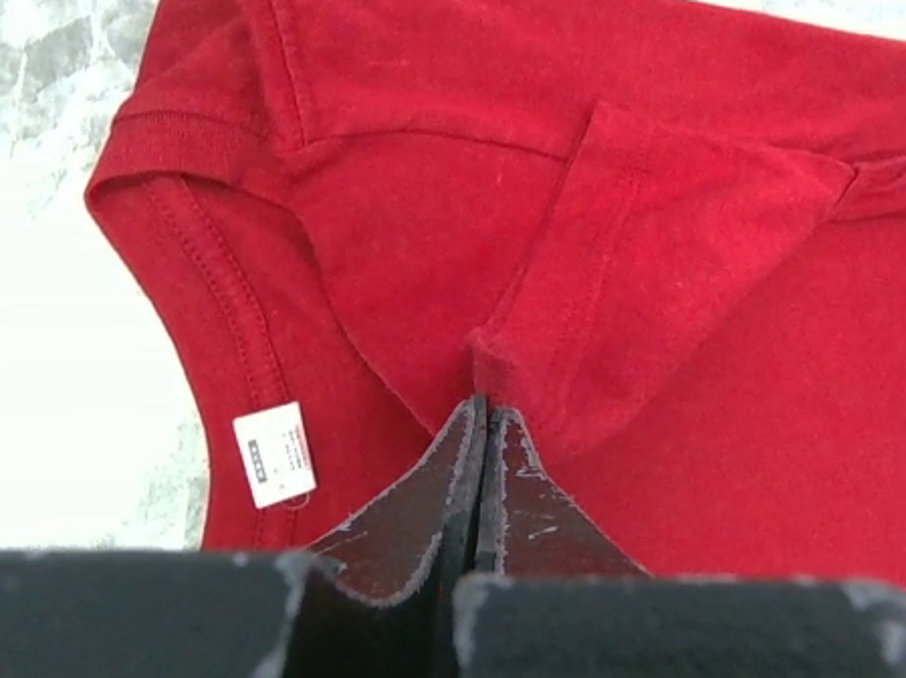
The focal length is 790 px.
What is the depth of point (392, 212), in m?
0.24
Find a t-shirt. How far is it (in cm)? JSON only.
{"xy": [816, 295], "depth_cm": 30.9}
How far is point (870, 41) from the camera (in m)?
0.32
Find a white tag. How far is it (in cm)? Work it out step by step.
Position in the image: (273, 436)
Edge pixels: (264, 411), (288, 498)
Size in pixels = √((288 - 264)² + (498 - 411)²) = 90 px
Physical size ≈ 2.6 cm
Distance from the camera = focal length · physical size / size in pixels = 790 · 2.6 / 90 = 22.8 cm
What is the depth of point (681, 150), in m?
0.28
